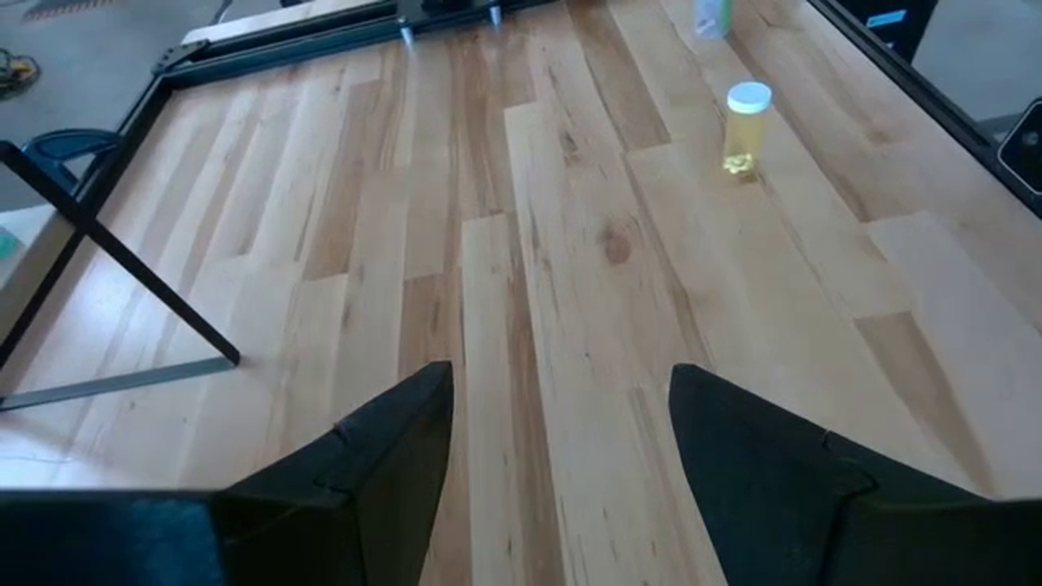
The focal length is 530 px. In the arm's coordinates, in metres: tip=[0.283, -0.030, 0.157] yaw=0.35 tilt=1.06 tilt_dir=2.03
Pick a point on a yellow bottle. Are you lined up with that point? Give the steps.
Yellow bottle: at (751, 95)
Where the gripper would land if lowered straight down: (619, 582)
Gap right in the picture ~ 0.121 m
Gap up in the picture ~ 0.269 m
Picture right, in the arm's axes = (cos(yaw), sin(yaw)) = (cos(0.35), sin(0.35)) = (0.939, 0.343)
Picture up, in the arm's axes = (-sin(yaw), cos(yaw)) = (-0.343, 0.939)
Move = gap right * picture right + gap up * picture up = 0.121 * (0.939, 0.343) + 0.269 * (-0.343, 0.939) = (0.021, 0.294) m
New position = tip + move = (0.283, -0.030) + (0.021, 0.294) = (0.304, 0.264) m
Distance to move = sqrt(0.021**2 + 0.294**2) = 0.295 m
Lined up (within 0.02 m)? 0.295 >= 0.02, so no
